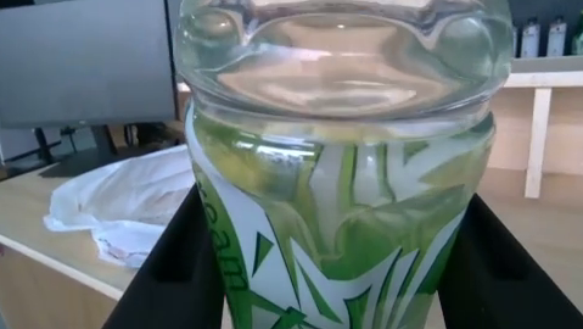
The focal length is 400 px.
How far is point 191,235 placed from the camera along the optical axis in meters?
0.09

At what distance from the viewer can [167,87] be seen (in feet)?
2.91

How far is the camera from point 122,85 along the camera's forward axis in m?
0.93

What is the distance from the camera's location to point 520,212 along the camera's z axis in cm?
52.2

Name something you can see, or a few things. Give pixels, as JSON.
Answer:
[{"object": "green bottle", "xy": [343, 202]}]

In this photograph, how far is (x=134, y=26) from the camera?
2.939ft

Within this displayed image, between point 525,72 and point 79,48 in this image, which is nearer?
point 525,72

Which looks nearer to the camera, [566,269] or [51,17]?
[566,269]

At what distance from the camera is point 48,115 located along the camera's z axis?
1.01 m

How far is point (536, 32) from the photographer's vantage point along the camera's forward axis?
173.8cm

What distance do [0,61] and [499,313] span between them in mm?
1281

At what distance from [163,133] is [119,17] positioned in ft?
1.00

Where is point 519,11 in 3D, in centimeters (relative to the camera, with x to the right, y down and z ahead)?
(105.8, -71.1, 185.0)

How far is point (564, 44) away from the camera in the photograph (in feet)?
5.49

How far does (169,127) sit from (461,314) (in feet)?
3.41

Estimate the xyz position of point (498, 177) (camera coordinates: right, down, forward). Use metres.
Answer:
(0.328, 0.021, 0.625)

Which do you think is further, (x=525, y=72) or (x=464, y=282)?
(x=525, y=72)

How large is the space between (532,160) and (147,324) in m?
0.58
